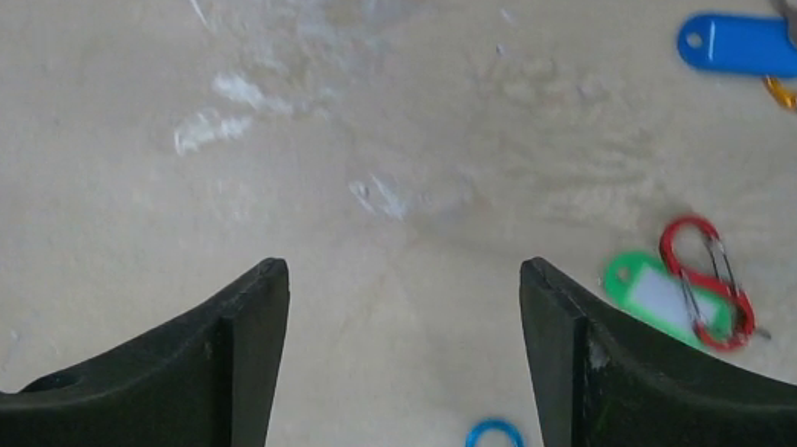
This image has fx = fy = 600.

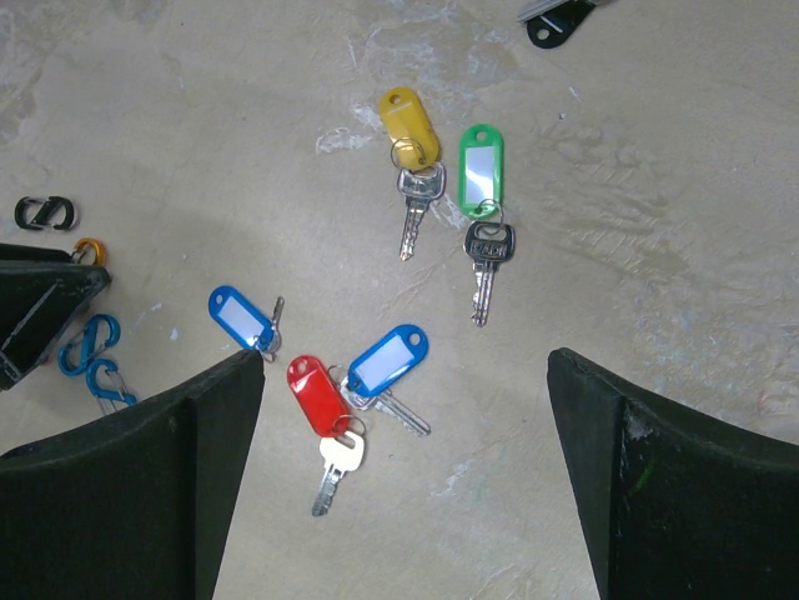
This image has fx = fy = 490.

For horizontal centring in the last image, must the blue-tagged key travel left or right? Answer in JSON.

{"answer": "right"}

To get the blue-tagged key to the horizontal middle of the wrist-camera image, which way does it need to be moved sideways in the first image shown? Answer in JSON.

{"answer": "left"}

